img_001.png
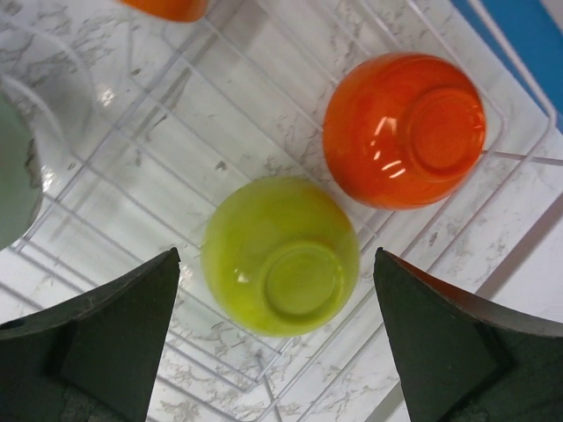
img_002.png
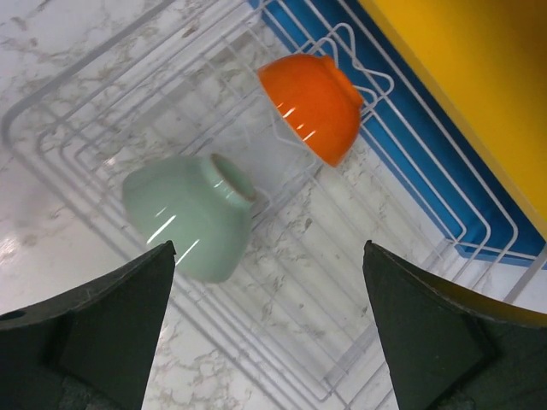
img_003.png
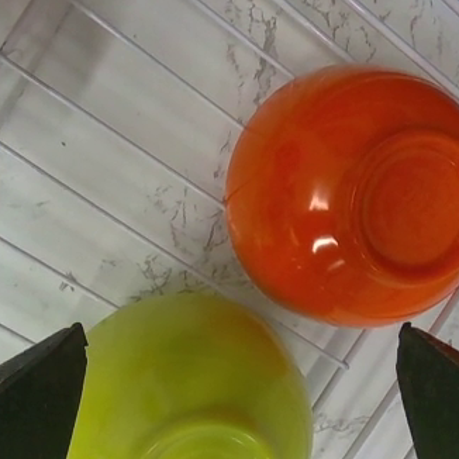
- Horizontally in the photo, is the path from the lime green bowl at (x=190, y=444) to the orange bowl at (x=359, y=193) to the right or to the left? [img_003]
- Right.
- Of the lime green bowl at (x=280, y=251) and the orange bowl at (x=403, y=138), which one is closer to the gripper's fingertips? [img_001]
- The lime green bowl.
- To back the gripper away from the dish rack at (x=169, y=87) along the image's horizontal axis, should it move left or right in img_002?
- Right.
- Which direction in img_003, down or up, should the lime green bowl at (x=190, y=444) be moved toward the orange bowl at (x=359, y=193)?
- Up.
